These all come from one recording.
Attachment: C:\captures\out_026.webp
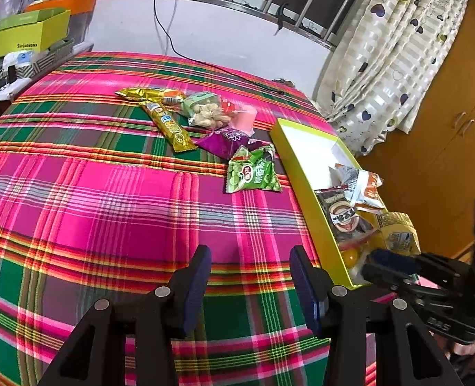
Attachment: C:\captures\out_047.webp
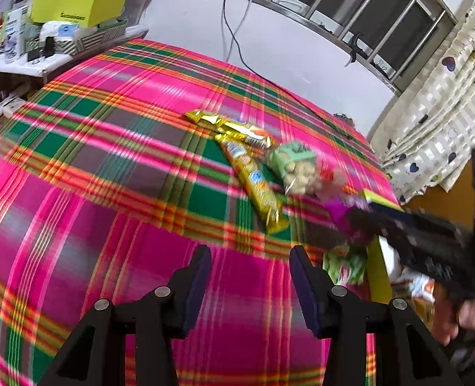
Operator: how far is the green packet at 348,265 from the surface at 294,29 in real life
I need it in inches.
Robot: The estimated distance from the green packet at 348,265 to the surface at 294,29 is 28.6 inches.
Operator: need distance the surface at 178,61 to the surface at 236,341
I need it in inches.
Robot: Measured point to point, the surface at 178,61 and the surface at 236,341 are 19.1 inches apart.
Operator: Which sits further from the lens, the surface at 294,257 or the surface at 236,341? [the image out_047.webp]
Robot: When the surface at 236,341 and the surface at 294,257 are compared by camera distance, the farther is the surface at 236,341.
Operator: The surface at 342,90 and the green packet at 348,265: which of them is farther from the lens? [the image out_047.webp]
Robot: Of the surface at 342,90 and the green packet at 348,265, the one with the larger depth is the surface at 342,90.
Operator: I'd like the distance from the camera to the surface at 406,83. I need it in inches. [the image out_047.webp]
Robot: From the lens, the surface at 406,83 is about 23.4 inches away.
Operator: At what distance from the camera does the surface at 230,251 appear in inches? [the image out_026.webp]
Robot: The distance from the camera to the surface at 230,251 is 7.5 inches.
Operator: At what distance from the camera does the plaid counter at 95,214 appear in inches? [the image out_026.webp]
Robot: The scene depth at the plaid counter at 95,214 is 6.5 inches.
